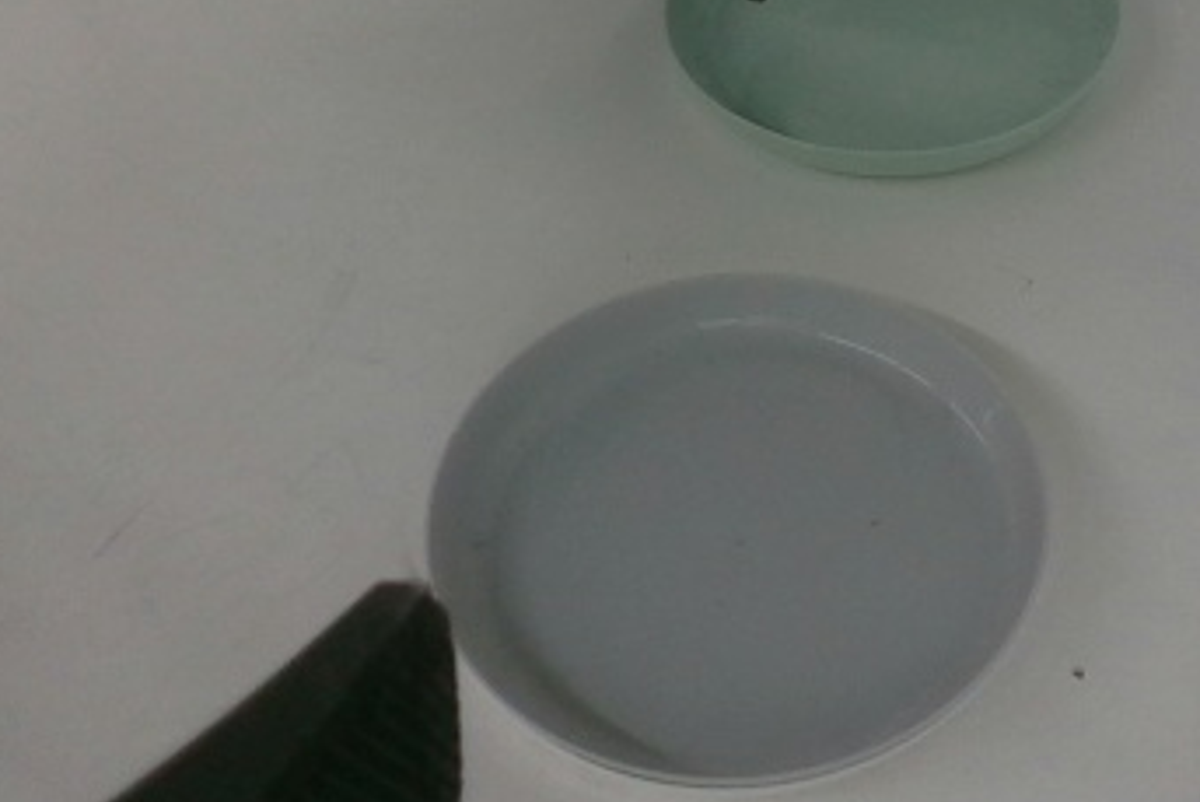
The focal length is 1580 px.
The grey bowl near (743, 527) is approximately 18.5 cm in width.
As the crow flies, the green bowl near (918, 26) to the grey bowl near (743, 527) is 24.4 cm.
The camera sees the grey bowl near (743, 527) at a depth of 48.8 cm.
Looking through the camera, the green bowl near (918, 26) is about 64.1 cm away.
